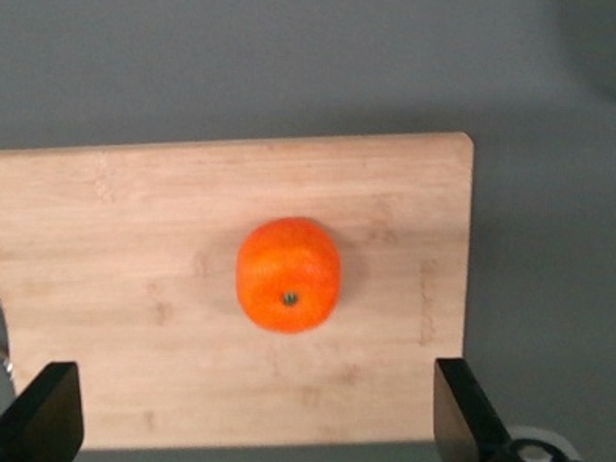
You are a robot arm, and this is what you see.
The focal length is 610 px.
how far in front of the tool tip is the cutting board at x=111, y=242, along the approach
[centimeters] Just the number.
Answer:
24.4
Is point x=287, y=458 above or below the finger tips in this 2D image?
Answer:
below
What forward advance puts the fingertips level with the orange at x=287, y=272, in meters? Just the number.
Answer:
0.189
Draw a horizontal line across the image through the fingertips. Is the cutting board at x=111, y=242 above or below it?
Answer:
above
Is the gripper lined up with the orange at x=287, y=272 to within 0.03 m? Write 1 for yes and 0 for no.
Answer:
1
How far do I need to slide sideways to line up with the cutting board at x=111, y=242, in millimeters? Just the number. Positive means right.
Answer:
-116
